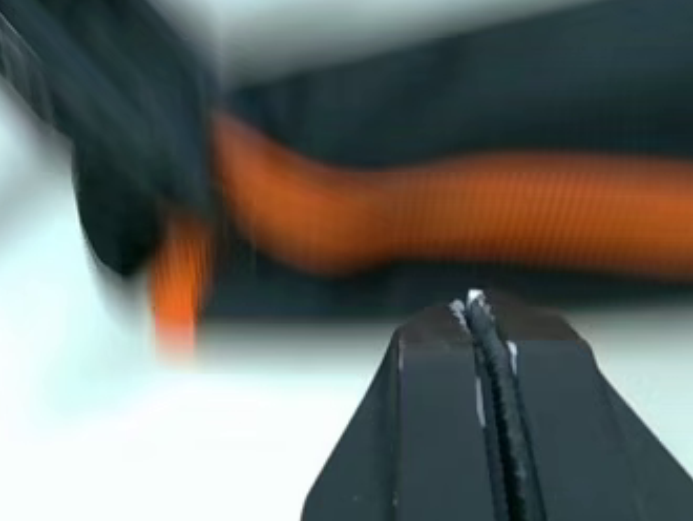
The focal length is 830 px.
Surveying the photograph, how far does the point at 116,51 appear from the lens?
16.1 cm

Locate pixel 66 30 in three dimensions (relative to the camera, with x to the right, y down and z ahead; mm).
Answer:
(-52, -43, 158)

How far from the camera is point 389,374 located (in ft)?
0.244

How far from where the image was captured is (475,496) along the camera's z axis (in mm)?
60

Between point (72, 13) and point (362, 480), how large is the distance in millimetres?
125

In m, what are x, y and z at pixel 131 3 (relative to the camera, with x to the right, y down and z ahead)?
(-0.043, -0.052, 0.169)

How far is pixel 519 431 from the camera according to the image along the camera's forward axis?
0.220 feet

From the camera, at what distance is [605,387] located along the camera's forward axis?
7.1cm

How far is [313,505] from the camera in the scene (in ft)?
0.210

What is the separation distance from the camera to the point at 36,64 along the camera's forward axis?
157 mm

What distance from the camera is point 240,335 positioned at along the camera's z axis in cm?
18.8

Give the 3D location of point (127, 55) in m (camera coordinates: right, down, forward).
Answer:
(-0.042, -0.040, 0.163)

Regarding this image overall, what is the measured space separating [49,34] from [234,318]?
7.1 cm

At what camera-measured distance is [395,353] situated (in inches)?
2.96
